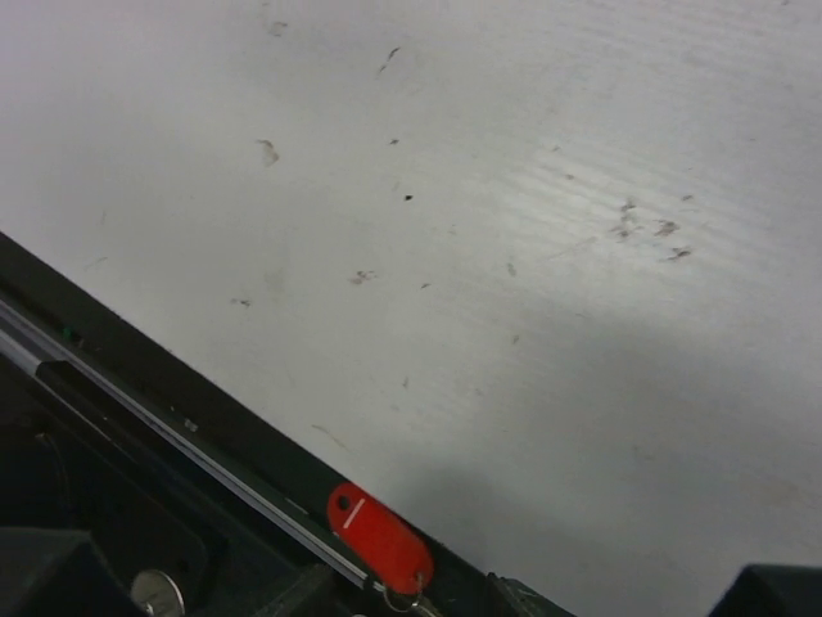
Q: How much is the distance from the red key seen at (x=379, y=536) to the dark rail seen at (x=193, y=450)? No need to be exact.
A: About 8 centimetres
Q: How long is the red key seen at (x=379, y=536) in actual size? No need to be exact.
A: About 4 centimetres
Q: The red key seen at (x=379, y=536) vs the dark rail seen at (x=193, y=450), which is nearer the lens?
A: The red key
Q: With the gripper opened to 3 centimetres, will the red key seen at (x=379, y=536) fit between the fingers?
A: Yes
